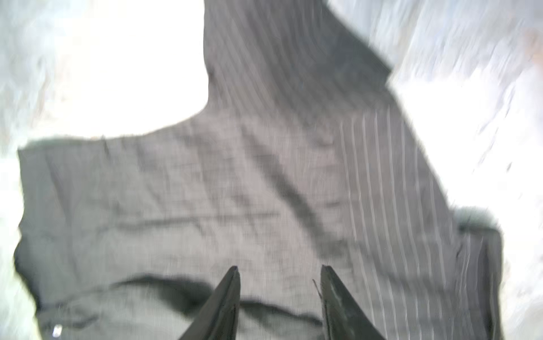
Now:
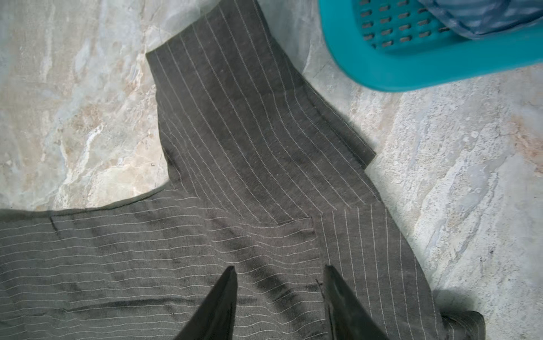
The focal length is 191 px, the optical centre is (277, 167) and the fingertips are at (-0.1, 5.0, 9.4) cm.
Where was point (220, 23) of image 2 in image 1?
out of view
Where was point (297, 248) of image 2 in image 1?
[318, 160]
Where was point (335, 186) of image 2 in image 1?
[354, 95]
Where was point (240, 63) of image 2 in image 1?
out of view
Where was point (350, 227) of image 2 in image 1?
[368, 138]
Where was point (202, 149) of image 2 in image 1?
[239, 57]
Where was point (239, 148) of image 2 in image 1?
[272, 55]
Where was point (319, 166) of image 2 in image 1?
[340, 76]
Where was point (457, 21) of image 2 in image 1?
out of view
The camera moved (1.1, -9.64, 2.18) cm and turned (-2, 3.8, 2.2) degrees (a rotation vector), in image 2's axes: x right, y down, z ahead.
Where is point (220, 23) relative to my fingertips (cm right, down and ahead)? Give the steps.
Match in image 1: out of view, so can't triangulate
Estimated depth ≈ 17.2 cm
Right of the camera ≈ -5.2 cm
Down from the camera ≈ -12.2 cm
Offset = (right, down, depth) - fingertips = (-5.2, -12.2, 17.2) - (-0.1, 5.0, 9.4) = (-5.1, -17.2, 7.8) cm
Between the fingers? no
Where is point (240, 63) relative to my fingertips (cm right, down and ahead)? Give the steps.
Match in image 1: out of view, so can't triangulate
Estimated depth ≈ 17.6 cm
Right of the camera ≈ -3.5 cm
Down from the camera ≈ -9.0 cm
Offset = (right, down, depth) - fingertips = (-3.5, -9.0, 17.6) - (-0.1, 5.0, 9.4) = (-3.4, -14.0, 8.2) cm
Between the fingers? no
